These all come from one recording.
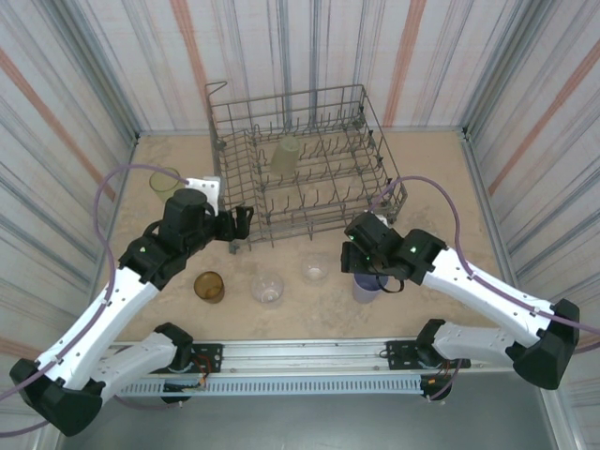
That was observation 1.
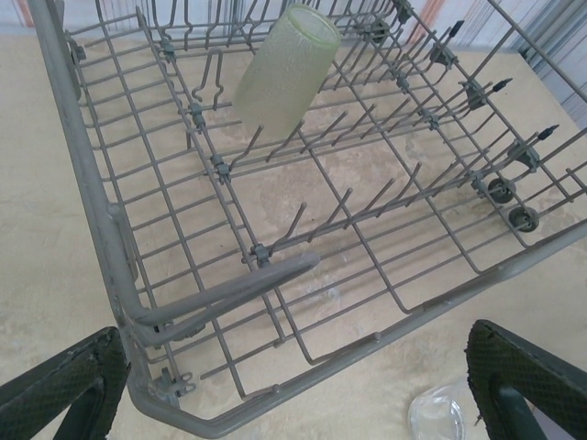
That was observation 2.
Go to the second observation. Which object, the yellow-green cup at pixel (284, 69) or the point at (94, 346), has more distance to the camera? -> the yellow-green cup at pixel (284, 69)
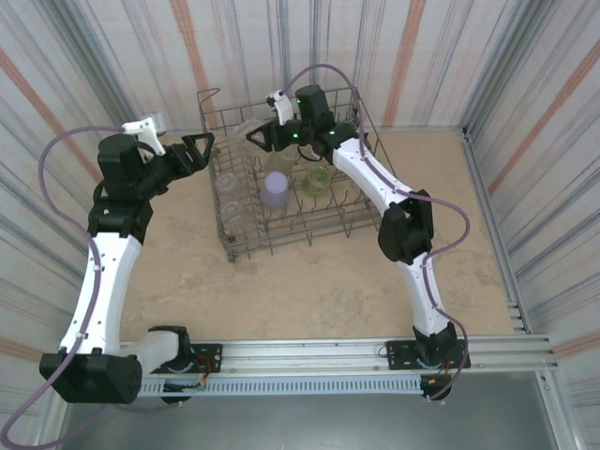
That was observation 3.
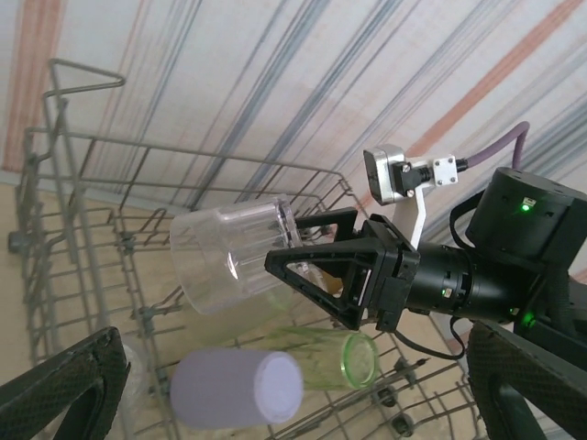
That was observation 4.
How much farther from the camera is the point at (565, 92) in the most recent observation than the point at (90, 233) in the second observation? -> 327 millimeters
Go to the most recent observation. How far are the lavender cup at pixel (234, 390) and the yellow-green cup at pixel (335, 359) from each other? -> 124 millimeters
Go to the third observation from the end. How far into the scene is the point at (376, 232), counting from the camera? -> 424 millimeters
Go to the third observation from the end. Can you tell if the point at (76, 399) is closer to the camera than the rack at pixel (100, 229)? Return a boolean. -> true
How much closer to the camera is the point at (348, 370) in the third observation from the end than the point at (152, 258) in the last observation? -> 180 millimeters
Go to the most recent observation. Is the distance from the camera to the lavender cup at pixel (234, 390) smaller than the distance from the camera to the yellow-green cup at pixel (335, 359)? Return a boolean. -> true
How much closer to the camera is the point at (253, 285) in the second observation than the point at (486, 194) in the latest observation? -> 172 millimeters
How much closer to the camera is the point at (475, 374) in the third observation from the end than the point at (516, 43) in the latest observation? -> 477 millimeters
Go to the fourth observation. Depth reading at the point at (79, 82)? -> 441 millimeters
